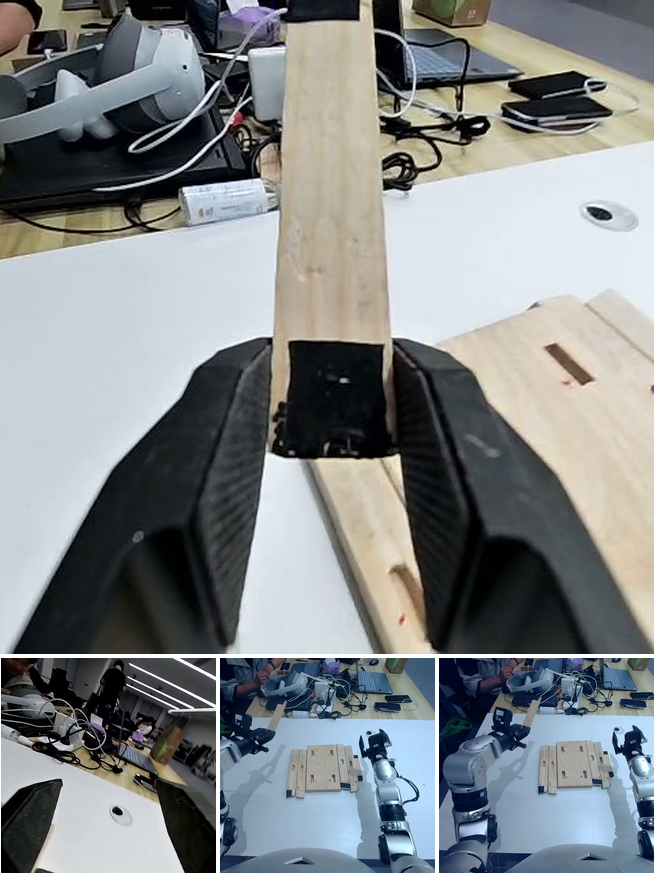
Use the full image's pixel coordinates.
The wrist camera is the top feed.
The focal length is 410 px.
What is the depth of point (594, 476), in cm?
23.4
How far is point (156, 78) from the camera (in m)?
0.466
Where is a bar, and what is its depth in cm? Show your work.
Pixel: (334, 204)
Edge pixels: (280, 231), (385, 227)
Size in pixels = sqrt((385 - 280)^2 + (231 - 227)^2) = 105 px
Physical size: about 2.8 cm
Distance = focal length * physical size / size in pixels = 410 * 2.8 / 105 = 10.9 cm
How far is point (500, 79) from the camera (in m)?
0.791
